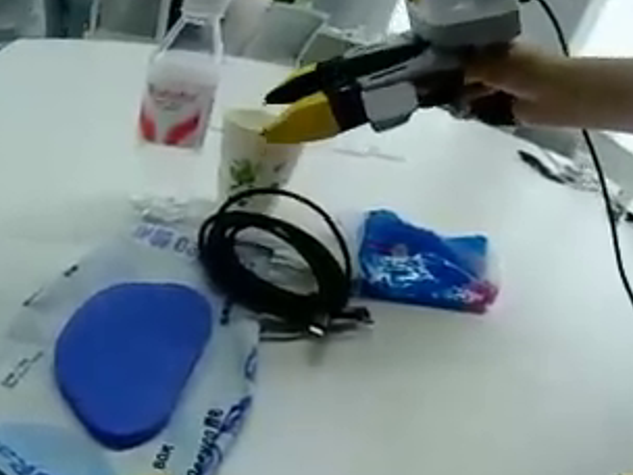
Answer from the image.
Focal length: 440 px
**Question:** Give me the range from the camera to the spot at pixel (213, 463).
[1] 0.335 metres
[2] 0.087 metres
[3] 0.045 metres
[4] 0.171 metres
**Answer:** 4

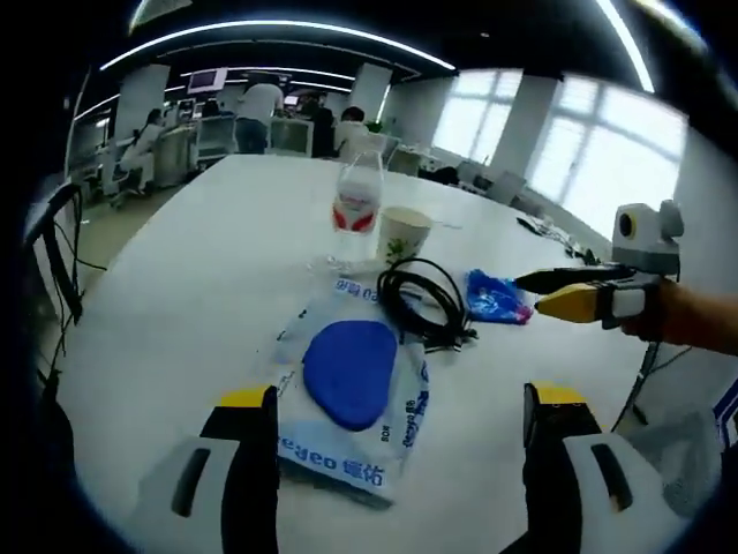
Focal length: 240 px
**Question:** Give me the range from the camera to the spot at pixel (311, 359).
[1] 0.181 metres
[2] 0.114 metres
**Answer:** 1

